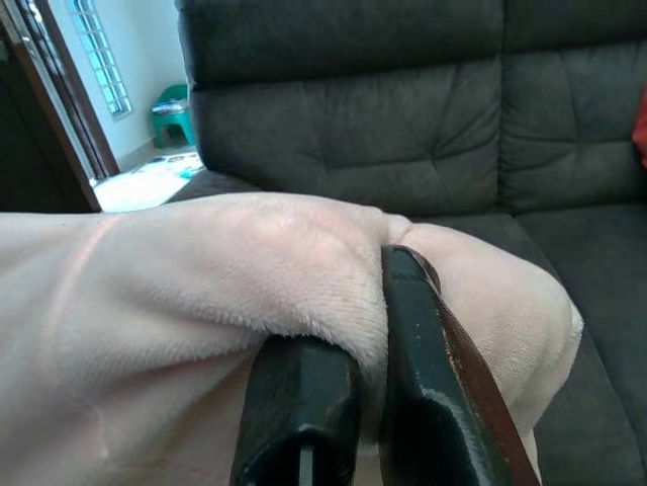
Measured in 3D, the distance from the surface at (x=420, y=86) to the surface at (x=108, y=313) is 866 mm.
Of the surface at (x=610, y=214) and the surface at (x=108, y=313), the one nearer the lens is the surface at (x=108, y=313).
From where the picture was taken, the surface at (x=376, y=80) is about 852 mm away.
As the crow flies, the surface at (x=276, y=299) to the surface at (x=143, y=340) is 29 mm.
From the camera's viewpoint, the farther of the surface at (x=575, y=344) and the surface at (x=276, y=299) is the surface at (x=575, y=344).
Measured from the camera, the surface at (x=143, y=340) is 72 mm away.
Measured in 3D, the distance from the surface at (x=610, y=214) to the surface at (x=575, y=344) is 870 mm.
